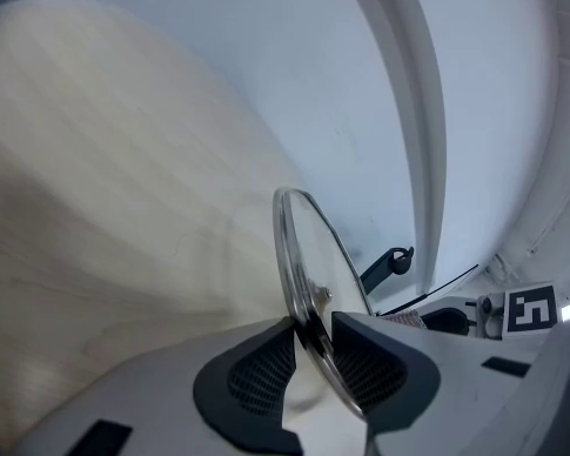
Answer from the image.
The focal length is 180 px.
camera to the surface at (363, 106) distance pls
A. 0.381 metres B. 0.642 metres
B
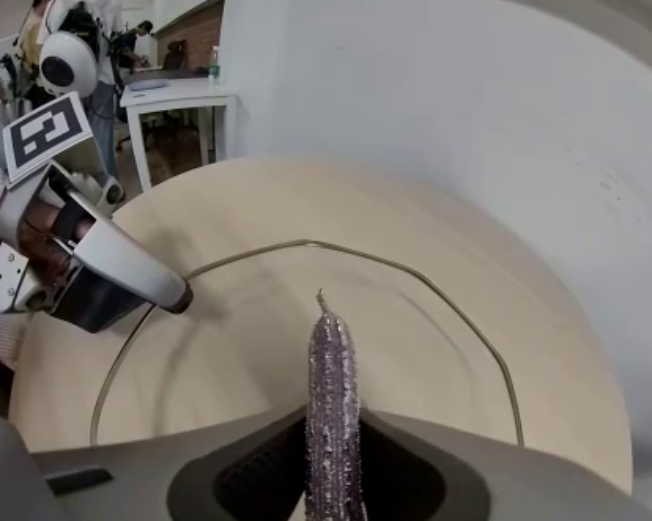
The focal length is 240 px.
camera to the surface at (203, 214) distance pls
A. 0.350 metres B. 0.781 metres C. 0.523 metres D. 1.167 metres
A
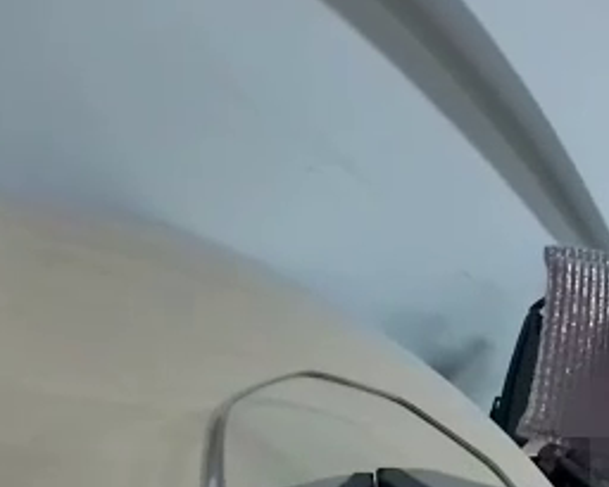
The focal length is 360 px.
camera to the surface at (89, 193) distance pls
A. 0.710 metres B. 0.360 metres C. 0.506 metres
A
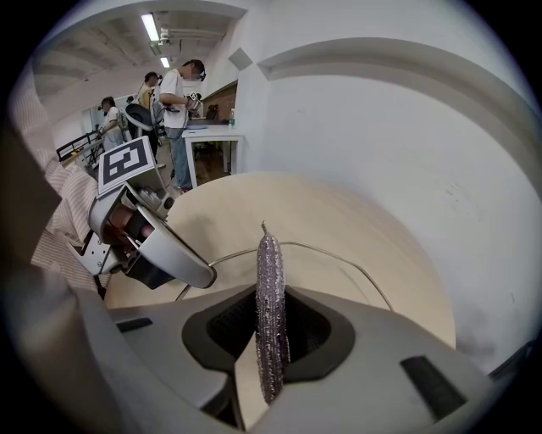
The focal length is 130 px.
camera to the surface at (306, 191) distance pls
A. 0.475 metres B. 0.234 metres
A
